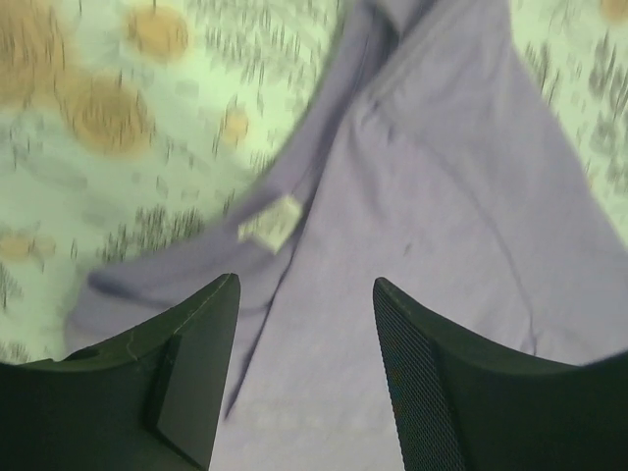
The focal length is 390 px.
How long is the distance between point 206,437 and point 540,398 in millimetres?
91

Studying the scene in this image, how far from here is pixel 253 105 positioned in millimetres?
168

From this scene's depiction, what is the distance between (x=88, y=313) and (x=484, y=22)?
23.3cm

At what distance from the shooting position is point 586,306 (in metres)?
0.282

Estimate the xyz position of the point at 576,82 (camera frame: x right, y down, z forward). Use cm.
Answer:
(15.1, -8.7, 21.2)

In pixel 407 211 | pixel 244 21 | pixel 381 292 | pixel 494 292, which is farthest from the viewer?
pixel 494 292

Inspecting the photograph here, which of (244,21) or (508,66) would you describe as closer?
(244,21)

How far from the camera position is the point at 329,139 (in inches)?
7.17

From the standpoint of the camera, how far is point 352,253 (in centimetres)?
20.8

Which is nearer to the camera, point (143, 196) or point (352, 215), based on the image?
point (143, 196)

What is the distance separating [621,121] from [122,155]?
28.1cm

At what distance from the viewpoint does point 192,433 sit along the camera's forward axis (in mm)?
95

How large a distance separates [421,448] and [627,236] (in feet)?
0.915

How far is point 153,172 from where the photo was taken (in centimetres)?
16.5

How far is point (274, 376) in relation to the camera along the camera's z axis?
220mm

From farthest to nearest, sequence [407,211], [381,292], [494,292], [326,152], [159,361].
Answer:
[494,292]
[407,211]
[326,152]
[381,292]
[159,361]

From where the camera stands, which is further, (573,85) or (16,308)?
(573,85)

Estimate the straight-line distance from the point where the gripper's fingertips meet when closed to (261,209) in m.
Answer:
0.052

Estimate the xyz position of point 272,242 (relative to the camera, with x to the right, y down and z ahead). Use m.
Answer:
(-0.017, 0.002, 0.192)

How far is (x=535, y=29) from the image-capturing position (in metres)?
0.194

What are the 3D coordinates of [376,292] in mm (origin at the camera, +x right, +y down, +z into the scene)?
(26, 20, 140)

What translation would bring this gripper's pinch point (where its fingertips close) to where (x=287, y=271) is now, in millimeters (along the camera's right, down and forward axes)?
(-9, -1, 50)

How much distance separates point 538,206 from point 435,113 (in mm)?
98

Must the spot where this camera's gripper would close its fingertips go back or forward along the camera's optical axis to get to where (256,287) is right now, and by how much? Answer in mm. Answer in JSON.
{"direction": "forward", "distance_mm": 47}

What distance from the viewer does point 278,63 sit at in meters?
0.165

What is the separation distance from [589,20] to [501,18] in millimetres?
56

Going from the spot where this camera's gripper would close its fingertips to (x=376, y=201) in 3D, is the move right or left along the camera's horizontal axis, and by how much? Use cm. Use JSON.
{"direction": "right", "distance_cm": 3.8}
